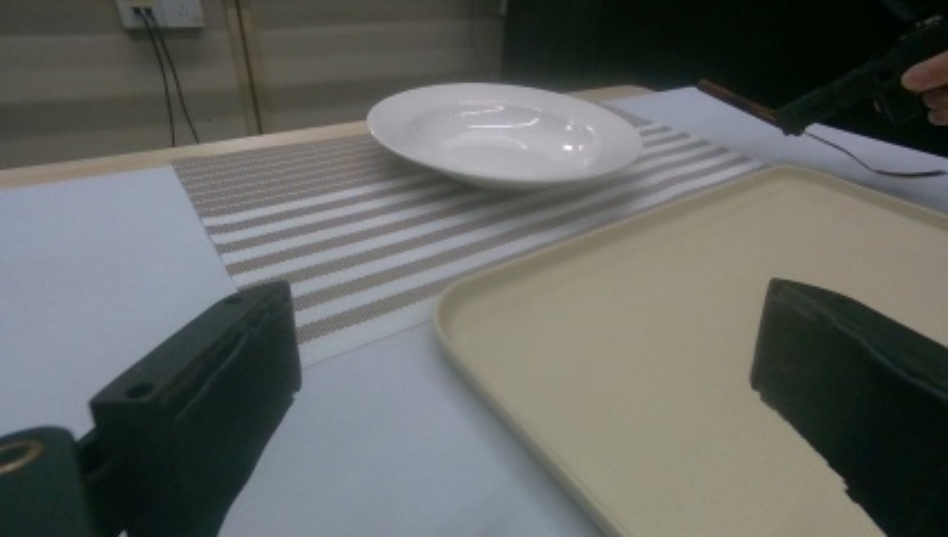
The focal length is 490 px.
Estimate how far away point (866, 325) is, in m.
0.069
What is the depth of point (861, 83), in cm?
37.0
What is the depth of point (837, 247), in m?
0.320
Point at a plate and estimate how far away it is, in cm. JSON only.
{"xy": [508, 137], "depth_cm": 42.9}
